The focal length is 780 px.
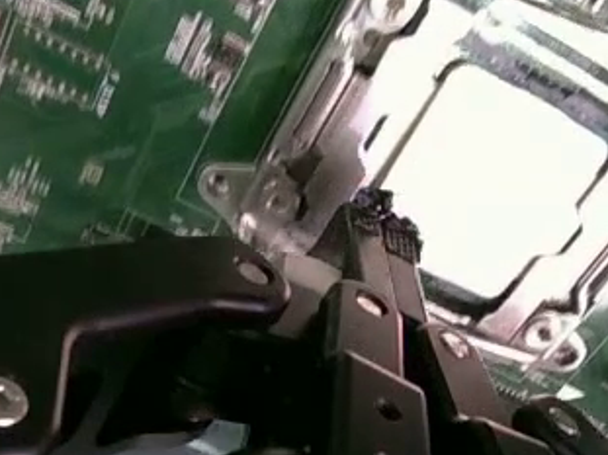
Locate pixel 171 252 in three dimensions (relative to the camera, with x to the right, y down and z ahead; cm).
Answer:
(-1.8, 0.4, 10.7)

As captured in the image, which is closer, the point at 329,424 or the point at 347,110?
the point at 329,424

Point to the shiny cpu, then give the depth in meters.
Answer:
[517, 172], 0.160 meters

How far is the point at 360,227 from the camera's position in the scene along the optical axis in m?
0.146

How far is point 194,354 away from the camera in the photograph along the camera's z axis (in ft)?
0.342

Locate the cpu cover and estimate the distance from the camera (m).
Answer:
(350, 86), 0.155 m

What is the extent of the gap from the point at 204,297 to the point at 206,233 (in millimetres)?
76

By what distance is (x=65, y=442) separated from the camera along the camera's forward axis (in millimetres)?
90

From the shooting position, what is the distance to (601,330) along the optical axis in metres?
0.185

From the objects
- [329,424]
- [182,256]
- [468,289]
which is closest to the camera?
[329,424]

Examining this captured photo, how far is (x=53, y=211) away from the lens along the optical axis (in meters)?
0.175

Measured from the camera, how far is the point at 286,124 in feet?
0.524

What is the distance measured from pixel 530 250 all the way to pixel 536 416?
2.37 inches

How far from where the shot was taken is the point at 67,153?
0.554ft

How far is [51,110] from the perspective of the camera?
165 mm

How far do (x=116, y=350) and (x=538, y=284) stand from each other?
0.363ft

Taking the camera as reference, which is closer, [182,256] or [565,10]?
[182,256]

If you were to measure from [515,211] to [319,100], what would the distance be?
0.156 ft

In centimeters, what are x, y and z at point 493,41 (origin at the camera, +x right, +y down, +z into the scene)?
(3.7, -3.6, 15.3)
